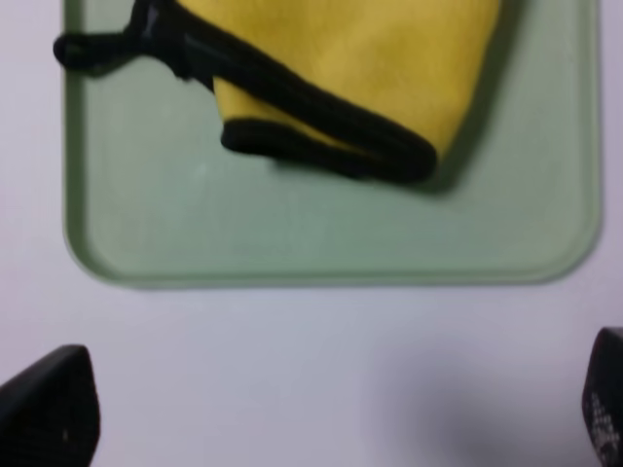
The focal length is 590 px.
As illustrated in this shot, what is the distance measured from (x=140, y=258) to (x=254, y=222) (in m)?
0.066

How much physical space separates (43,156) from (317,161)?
0.160m

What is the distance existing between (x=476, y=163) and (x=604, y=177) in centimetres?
6.1

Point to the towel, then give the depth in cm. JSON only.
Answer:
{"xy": [370, 59], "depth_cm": 26.8}

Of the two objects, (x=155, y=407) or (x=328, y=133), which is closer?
(x=328, y=133)

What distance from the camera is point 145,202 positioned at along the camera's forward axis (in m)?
0.322

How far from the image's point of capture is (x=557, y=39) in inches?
11.49

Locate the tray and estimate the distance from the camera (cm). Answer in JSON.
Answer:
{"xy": [291, 233], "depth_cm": 31.0}

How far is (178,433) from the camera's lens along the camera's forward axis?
1.044 feet

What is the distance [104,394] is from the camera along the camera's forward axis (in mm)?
325

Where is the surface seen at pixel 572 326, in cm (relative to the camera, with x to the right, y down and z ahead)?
(12.8, 4.7, 29.1)

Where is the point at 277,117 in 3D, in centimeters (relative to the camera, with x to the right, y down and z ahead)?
(-1.5, -5.2, 27.3)

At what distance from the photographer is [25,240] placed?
0.334 metres

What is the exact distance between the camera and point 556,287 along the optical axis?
0.293 meters

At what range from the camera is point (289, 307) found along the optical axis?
0.311 meters

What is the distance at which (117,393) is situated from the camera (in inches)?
12.74

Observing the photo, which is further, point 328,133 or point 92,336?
point 92,336
